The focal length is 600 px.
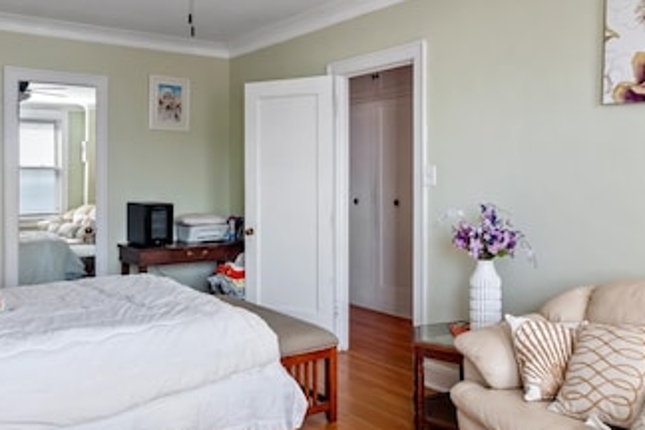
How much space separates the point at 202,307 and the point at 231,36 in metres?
3.36

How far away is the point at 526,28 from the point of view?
3227 millimetres

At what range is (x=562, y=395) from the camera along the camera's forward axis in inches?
91.3

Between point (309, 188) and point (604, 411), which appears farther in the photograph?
point (309, 188)

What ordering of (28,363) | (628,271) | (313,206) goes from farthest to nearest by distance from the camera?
(313,206), (628,271), (28,363)

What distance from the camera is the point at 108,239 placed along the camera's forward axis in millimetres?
5237

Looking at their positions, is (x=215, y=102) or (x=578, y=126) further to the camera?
(x=215, y=102)

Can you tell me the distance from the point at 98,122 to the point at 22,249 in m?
1.32

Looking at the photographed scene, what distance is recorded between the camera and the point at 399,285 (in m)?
5.93

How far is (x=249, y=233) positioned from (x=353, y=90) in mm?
2199

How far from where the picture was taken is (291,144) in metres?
4.65

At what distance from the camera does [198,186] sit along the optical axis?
578cm

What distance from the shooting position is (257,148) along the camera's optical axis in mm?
4832

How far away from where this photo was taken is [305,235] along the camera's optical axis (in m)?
4.61

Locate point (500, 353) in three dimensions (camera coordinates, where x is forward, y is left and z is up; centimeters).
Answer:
(256, -75, -58)

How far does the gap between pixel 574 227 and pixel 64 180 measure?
7259 millimetres

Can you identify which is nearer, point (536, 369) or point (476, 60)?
point (536, 369)

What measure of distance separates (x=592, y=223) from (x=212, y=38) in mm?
3849

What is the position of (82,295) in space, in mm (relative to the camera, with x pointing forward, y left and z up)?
(3164, 1281, -427)

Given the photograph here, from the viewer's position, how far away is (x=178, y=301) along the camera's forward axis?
2.97m

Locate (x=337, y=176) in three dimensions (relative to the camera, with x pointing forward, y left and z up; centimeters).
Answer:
(441, -11, 29)

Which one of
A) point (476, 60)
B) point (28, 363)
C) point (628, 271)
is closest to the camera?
point (28, 363)

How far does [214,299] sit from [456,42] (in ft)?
6.82
